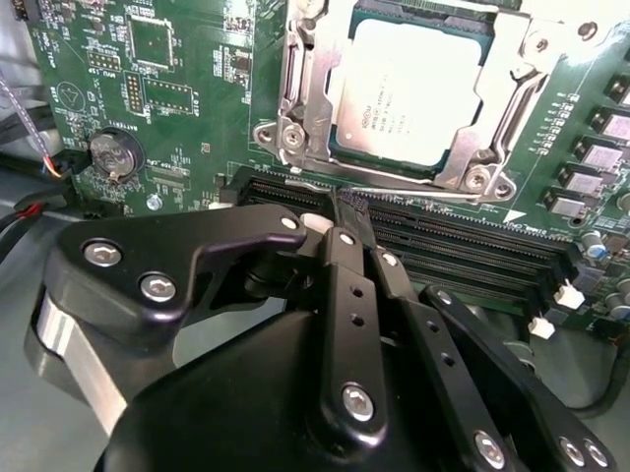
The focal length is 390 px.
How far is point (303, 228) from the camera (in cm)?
11.8
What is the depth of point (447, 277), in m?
0.177
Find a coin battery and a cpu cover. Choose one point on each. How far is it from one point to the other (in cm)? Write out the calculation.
Coin battery: pixel (111, 156), depth ≈ 16.9 cm
Cpu cover: pixel (517, 69), depth ≈ 11.9 cm
Offset in the image plane ≈ 15.2 cm
Depth offset = 16.9 − 11.9 = 5.0 cm
Distance = √(offset in the image plane² + depth offset²) = √(15.2² + 5.0²) = 16.0 cm
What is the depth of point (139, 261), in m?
0.078
